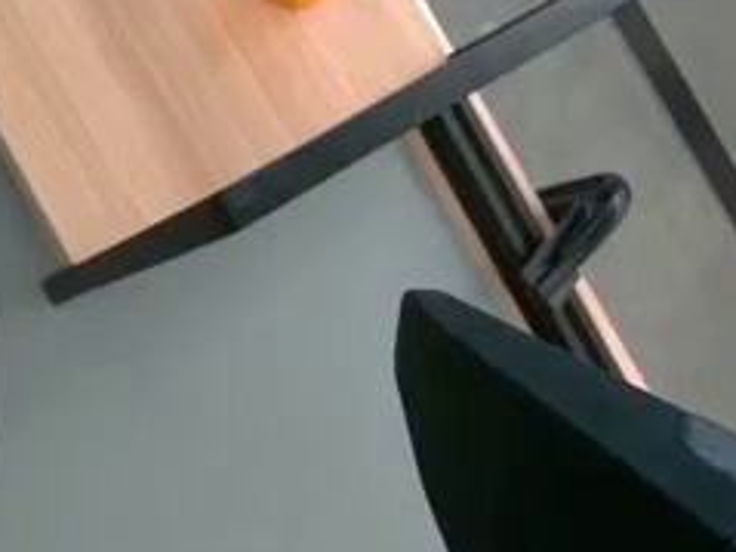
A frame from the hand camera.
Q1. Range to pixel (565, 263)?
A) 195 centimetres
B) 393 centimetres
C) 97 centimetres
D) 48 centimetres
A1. D

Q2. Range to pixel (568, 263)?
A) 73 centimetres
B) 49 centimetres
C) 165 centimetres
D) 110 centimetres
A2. B

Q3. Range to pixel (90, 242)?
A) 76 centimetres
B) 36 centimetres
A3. B

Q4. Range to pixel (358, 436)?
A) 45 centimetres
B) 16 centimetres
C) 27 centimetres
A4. A

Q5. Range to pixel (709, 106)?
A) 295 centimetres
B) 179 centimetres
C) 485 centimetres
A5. B

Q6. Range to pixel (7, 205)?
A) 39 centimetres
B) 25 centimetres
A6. A

